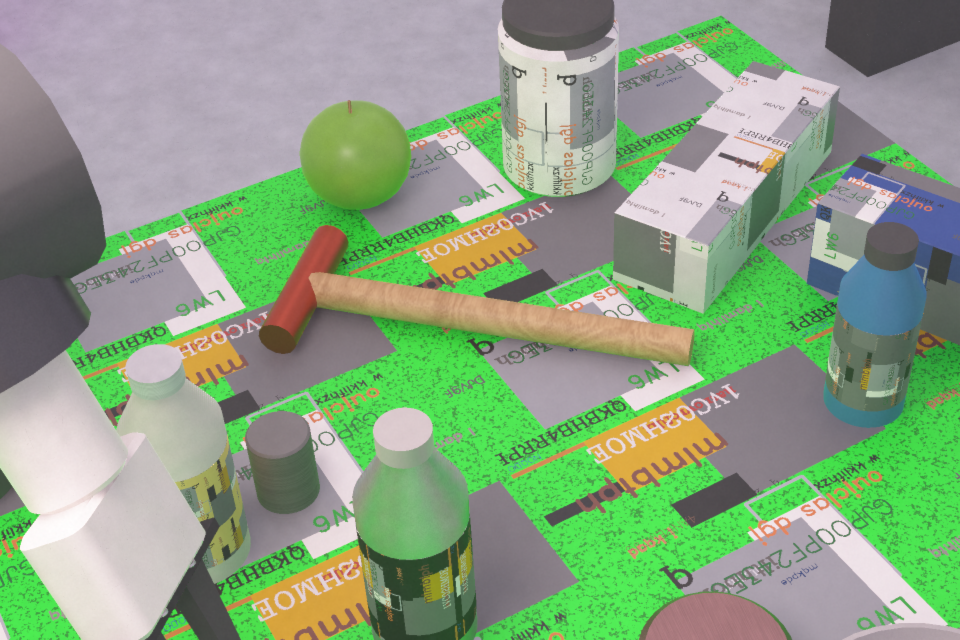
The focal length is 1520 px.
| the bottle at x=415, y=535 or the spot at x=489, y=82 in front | the bottle at x=415, y=535 |
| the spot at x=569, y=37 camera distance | 106 cm |
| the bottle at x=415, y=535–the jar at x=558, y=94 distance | 43 cm |
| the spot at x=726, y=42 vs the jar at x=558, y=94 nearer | the jar at x=558, y=94 |
